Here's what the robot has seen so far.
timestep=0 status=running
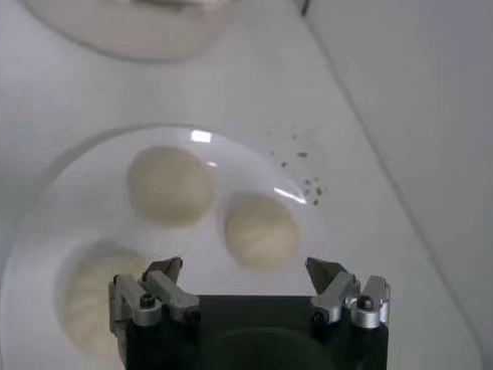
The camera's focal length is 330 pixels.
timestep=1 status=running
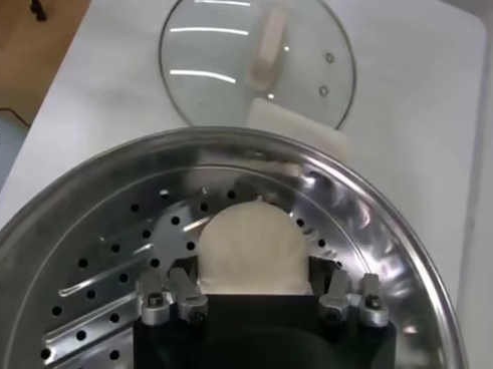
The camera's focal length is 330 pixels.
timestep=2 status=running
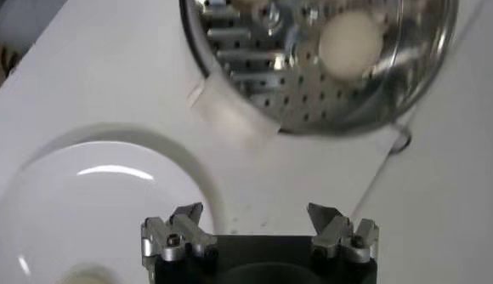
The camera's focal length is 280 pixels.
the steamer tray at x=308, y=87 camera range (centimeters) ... 34.5
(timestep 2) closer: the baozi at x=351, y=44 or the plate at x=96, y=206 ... baozi
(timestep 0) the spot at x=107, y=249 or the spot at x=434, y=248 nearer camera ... spot at x=107, y=249
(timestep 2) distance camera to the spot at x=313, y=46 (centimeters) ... 34.1
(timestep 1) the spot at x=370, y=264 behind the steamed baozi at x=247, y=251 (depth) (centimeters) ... 3.5
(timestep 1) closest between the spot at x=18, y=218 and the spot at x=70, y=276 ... spot at x=18, y=218
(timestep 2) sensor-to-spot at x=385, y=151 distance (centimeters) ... 55.9
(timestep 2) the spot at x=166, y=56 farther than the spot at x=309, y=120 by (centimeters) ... 8.6
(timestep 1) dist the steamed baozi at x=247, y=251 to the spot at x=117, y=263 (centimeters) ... 10.2
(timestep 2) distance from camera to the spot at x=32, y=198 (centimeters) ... 39.0
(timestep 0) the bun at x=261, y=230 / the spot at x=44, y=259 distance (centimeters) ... 21.7
